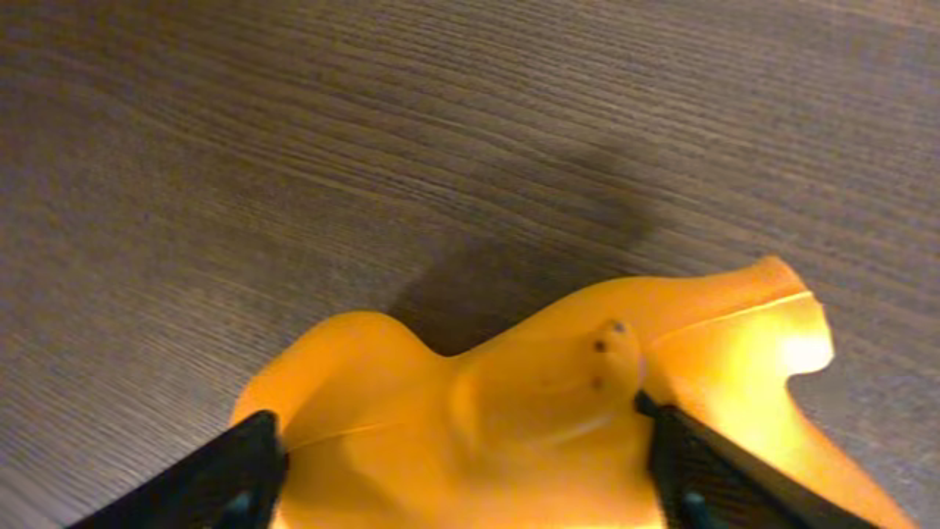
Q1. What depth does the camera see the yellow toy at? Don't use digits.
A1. ten centimetres

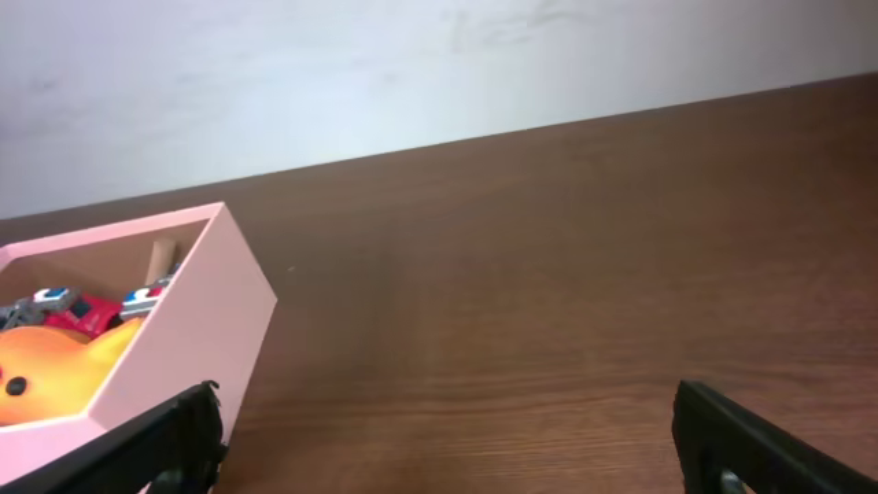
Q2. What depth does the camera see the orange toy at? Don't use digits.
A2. twenty-six centimetres

